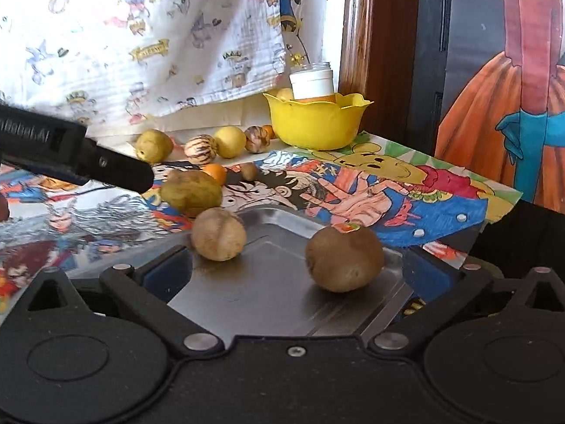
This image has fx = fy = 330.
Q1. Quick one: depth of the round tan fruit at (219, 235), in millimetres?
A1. 267 millimetres

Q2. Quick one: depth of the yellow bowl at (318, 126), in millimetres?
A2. 578 millimetres

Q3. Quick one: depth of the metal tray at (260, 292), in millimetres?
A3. 246 millimetres

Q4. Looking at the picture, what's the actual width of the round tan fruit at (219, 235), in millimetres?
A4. 50 millimetres

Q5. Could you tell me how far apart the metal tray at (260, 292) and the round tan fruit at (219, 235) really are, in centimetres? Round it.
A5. 6 centimetres

